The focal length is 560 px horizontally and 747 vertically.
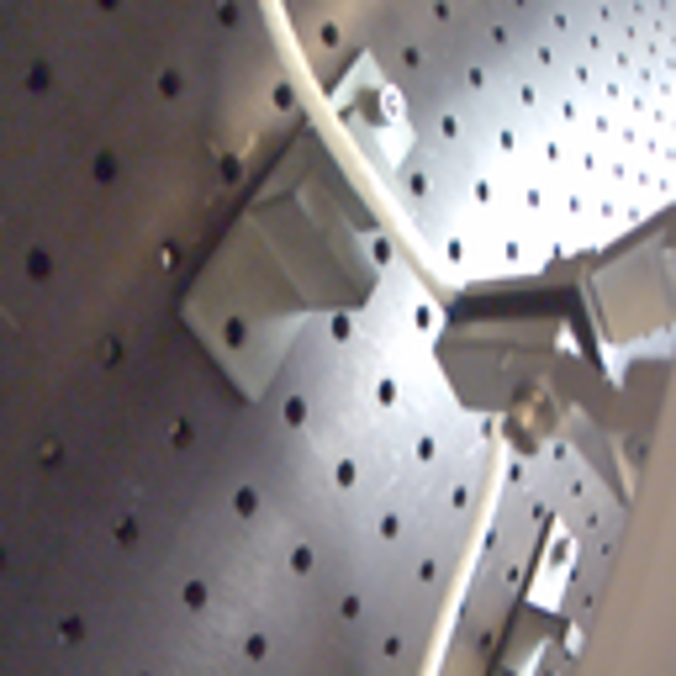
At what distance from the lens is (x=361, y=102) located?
0.17 metres

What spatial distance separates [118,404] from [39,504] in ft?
0.09

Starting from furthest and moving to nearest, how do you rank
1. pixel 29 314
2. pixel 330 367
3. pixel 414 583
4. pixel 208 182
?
pixel 414 583
pixel 330 367
pixel 208 182
pixel 29 314

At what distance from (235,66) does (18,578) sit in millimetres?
117

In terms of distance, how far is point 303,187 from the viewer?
0.13 meters

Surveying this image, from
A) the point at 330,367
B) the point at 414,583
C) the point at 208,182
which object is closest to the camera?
the point at 208,182

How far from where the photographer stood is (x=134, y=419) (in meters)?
0.13

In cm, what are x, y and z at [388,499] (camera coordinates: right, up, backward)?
(1.5, -3.9, -18.3)

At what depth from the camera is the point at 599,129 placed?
266mm

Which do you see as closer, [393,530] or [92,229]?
[92,229]

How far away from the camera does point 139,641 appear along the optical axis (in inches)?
5.27

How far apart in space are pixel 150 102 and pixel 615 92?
259 millimetres

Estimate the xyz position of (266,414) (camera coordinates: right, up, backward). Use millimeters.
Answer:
(-22, -15, -156)

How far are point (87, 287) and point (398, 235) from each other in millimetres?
77

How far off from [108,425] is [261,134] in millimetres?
73

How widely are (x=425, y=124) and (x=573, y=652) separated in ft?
0.57

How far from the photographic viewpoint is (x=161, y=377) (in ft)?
0.45

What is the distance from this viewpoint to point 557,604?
245mm

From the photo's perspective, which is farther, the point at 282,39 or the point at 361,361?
the point at 361,361

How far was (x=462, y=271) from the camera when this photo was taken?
0.20m

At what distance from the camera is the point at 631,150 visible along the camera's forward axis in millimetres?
288

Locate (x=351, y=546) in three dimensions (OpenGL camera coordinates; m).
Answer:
(0.003, -0.049, -0.174)

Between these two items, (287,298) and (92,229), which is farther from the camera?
(287,298)
